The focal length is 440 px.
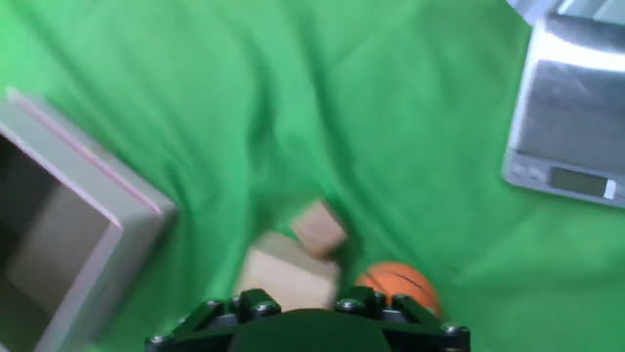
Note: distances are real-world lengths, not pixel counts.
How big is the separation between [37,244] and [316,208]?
0.25m

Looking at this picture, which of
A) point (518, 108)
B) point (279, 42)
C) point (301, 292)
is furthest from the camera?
point (279, 42)

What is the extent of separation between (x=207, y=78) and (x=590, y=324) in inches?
13.84

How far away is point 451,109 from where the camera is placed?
337 millimetres

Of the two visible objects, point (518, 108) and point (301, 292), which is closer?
point (301, 292)

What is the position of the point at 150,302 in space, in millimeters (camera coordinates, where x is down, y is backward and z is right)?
(110, -373, -138)

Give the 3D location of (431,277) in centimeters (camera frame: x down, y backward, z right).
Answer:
(8.2, -34.5, 9.0)

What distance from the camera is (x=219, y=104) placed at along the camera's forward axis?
357mm

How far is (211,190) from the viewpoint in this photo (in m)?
0.36

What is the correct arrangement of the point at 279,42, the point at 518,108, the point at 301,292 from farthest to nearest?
the point at 279,42 > the point at 518,108 > the point at 301,292

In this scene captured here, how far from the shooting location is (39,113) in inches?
13.30

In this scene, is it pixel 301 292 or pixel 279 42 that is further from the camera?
pixel 279 42

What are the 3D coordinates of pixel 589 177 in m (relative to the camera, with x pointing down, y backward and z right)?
(0.004, -0.319, 0.197)

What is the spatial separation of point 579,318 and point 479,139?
6.09 inches

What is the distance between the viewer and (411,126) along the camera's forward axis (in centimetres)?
34.1

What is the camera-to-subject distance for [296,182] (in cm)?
35.3

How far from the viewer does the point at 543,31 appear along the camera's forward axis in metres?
0.32

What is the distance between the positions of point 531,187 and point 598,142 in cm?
5.5

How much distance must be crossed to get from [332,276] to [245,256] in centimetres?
8.1

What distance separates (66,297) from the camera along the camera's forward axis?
380 mm

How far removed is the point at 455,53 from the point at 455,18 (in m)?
0.03

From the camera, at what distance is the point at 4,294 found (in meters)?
0.37
